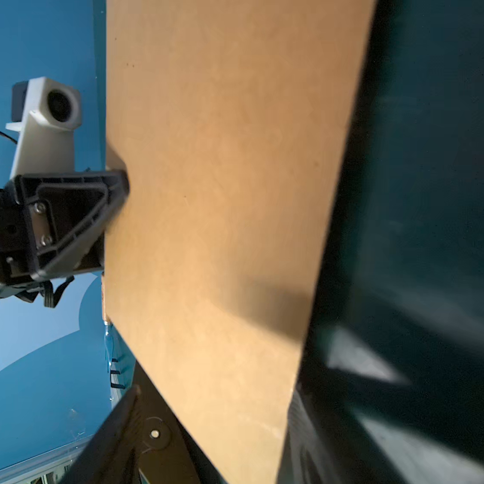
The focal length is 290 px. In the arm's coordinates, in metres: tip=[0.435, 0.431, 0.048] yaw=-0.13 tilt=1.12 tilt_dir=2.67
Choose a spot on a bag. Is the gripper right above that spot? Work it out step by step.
Bag: pixel (222, 178)
Spot straight below the gripper: (262, 387)
Gap right in the image ≈ -0.016 m
Gap up in the image ≈ 0.069 m
Image right, in the arm's axes = (cos(yaw), sin(yaw)) = (cos(-0.13), sin(-0.13)) = (0.992, -0.130)
Image up, in the arm's axes = (-sin(yaw), cos(yaw)) = (0.130, 0.992)
Move = gap right × image right + gap up × image up = -0.016 × (0.992, -0.130) + 0.069 × (0.130, 0.992) = (-0.007, 0.071) m
New position = tip + move = (0.435, 0.431) + (-0.007, 0.071) = (0.428, 0.502) m
Length of the move = √((-0.007)² + 0.071²) = 0.071 m
Lined up (within 0.02 m)? 0.071 ≥ 0.02, so no
